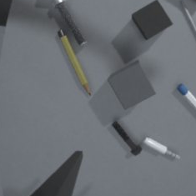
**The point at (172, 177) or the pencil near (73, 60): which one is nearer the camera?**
pencil near (73, 60)

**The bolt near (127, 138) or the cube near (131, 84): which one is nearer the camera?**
cube

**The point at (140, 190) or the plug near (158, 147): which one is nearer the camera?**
plug near (158, 147)

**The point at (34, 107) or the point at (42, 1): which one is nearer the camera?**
point at (42, 1)

